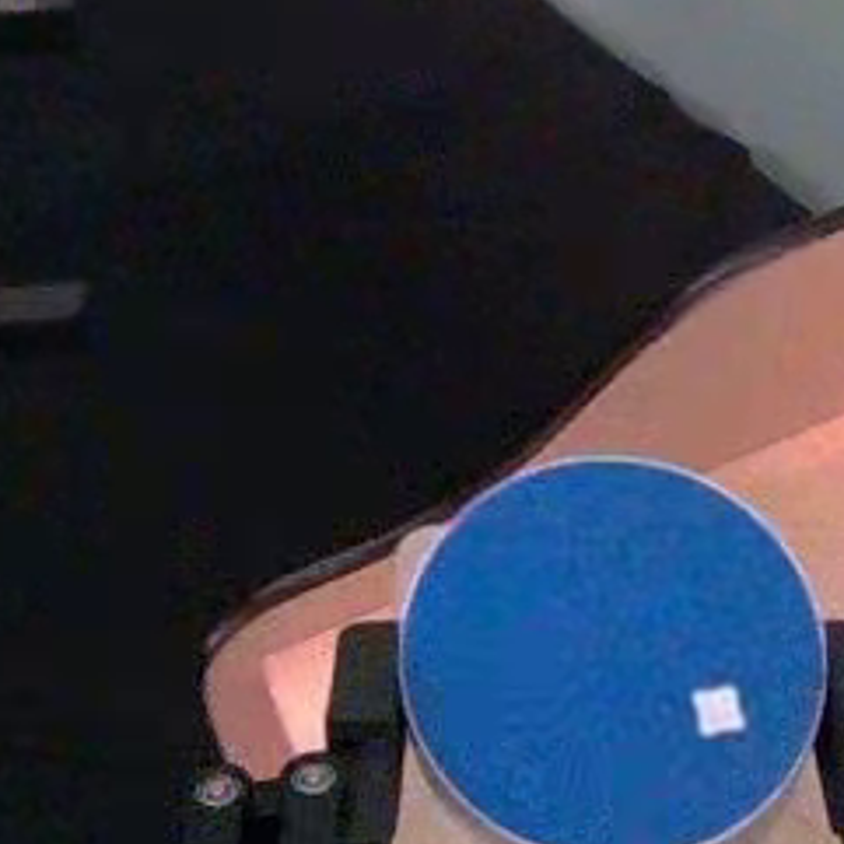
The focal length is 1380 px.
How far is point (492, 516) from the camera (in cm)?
15.8
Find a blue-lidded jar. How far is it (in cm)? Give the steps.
Position in the image: (611, 663)
Edges: (411, 725), (823, 693)
Span in the image = √((823 - 411)² + (725 - 693)²) = 413 px
Physical span ≈ 4.4 cm
Distance from the camera = focal length × physical span / span in the image = 1380 × 4.4 / 413 = 14.7 cm
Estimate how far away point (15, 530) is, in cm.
37.5
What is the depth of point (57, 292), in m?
0.279
